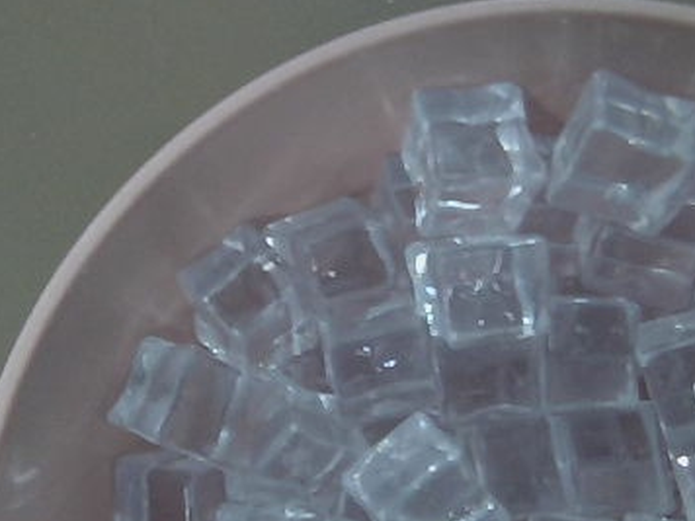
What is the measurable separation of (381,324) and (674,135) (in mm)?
67

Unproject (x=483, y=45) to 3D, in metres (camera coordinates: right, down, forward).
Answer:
(0.025, -0.039, 0.170)

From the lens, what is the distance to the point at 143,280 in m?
0.17

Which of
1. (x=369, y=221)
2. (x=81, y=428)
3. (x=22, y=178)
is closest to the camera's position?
(x=81, y=428)

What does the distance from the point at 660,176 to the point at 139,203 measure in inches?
3.91

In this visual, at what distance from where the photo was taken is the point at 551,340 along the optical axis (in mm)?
187

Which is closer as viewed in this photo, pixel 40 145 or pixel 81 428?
pixel 81 428

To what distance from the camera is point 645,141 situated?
0.580 feet

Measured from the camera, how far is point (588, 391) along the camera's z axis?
0.19 meters

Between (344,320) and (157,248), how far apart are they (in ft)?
0.14

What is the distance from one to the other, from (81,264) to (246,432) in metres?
0.05

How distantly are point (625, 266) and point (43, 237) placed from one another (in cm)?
16.2

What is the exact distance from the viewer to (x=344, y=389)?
0.18 metres

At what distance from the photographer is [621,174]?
7.07 inches

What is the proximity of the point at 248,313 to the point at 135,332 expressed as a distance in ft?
0.08

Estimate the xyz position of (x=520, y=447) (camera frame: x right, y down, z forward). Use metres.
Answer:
(0.036, 0.039, 0.185)

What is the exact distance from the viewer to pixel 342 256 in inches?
7.46

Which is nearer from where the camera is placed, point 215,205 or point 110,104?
point 215,205

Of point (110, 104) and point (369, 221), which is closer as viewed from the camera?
point (369, 221)

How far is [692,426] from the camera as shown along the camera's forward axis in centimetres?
18.6

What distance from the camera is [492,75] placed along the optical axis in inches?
6.96

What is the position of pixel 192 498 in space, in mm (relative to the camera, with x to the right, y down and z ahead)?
(-31, 47, 178)

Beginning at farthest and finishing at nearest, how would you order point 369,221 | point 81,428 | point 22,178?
point 22,178, point 369,221, point 81,428
